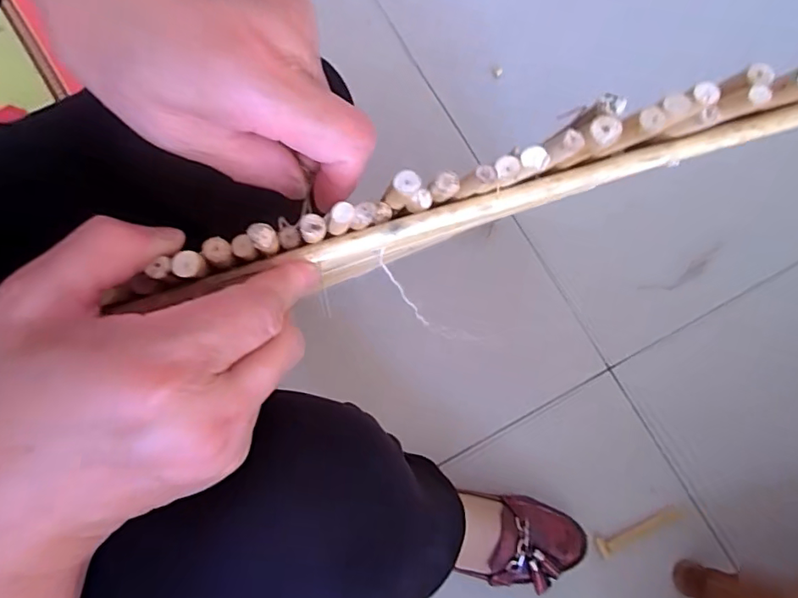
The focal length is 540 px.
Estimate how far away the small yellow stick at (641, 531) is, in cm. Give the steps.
Edges: (597, 550), (677, 506)
Real size ≈ 10.6 cm
Size in pixels = √((677 − 597)² + (550 − 506)²) = 91 px
Distance = focal length × real size ÷ size in pixels = 540 × 10.6 ÷ 91 = 62.9 cm
